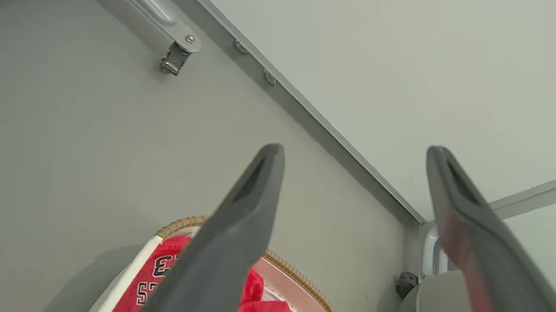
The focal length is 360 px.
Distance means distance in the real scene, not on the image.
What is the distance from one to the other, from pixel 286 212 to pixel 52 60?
17.54 inches

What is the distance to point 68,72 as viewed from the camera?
1.843 ft

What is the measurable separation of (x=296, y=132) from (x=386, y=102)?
0.740ft

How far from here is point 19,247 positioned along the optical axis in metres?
0.450

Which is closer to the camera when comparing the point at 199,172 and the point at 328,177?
the point at 199,172

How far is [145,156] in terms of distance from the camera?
586mm

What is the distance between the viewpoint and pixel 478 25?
55.2 cm

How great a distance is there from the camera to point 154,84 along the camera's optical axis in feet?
2.118

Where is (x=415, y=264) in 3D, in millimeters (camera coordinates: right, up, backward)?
(377, -300, -950)

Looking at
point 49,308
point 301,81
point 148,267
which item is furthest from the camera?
point 301,81

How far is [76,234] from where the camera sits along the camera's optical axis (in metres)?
0.489

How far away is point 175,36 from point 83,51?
0.133m

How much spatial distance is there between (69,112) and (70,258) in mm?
198

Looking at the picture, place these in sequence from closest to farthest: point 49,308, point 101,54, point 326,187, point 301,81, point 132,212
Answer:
point 49,308, point 132,212, point 101,54, point 301,81, point 326,187

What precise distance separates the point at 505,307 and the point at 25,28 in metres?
0.658

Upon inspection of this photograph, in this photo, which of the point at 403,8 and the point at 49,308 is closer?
the point at 49,308

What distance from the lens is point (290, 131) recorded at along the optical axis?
0.828 meters

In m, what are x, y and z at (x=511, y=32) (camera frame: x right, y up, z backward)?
(0.397, 0.212, -0.540)

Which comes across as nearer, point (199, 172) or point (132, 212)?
point (132, 212)

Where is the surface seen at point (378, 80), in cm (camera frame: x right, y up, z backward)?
(20.0, 15.2, -68.7)

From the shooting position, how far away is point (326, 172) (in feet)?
2.807

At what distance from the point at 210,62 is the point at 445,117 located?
1.624ft

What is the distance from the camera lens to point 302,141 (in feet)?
2.768
